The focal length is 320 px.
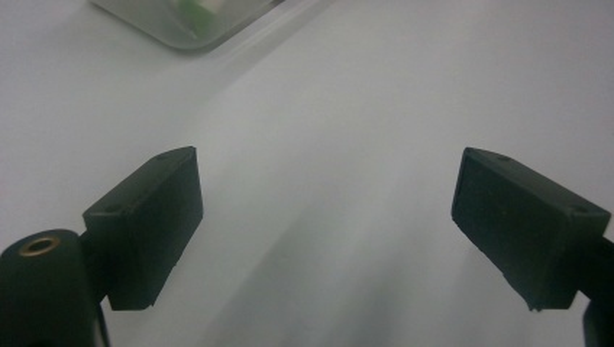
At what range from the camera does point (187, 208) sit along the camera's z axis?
0.303 feet

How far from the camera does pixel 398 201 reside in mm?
139

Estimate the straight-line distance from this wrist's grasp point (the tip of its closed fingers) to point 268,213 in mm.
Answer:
42

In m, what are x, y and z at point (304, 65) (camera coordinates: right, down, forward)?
(-0.001, -0.066, 0.191)

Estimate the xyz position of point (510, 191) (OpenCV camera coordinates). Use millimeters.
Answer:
(44, 4, 67)

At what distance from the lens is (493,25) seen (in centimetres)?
21.3

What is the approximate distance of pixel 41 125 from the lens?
16.6cm

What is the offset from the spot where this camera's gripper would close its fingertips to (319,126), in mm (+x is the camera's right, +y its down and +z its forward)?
(2, -20, 56)

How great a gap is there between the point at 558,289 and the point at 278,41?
0.632 ft

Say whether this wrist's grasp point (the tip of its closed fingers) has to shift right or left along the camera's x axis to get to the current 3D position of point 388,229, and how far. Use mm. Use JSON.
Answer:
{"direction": "right", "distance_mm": 30}

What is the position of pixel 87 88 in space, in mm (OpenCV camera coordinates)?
(-128, -49, 181)

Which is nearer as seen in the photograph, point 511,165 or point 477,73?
point 511,165

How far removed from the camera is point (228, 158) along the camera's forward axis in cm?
15.3

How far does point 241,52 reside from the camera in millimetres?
198

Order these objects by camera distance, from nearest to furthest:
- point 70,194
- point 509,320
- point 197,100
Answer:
point 509,320 < point 70,194 < point 197,100

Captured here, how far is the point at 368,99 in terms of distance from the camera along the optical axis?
0.175 metres

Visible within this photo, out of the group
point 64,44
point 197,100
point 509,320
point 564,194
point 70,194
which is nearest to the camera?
point 564,194

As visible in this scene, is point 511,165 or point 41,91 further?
point 41,91

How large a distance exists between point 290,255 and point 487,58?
171 millimetres

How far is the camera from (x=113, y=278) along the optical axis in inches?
2.74

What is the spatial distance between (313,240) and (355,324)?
0.115 ft

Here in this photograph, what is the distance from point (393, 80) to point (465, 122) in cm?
4.7

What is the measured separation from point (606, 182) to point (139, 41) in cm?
27.1

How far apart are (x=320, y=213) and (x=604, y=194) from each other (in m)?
0.128

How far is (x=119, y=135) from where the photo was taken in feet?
0.531

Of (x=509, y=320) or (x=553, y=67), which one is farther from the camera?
(x=553, y=67)

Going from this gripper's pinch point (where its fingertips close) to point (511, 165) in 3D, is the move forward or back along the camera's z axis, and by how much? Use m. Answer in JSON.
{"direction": "back", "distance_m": 0.034}
